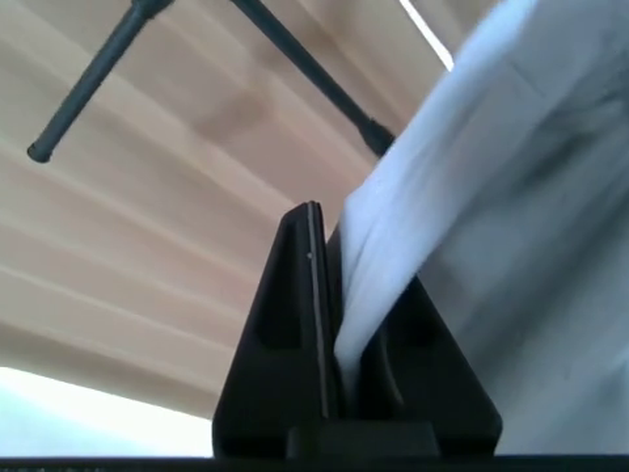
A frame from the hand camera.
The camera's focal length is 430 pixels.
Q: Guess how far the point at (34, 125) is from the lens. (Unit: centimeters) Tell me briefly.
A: Somewhere near 66.1cm.
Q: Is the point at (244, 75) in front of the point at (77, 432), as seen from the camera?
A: yep
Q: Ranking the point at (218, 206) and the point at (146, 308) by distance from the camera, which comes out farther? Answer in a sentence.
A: That's the point at (146, 308).
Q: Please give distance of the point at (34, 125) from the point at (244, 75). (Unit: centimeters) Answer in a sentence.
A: It's about 34.7cm.
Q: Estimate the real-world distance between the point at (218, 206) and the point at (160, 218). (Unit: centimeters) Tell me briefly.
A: Straight line: 11.7cm.
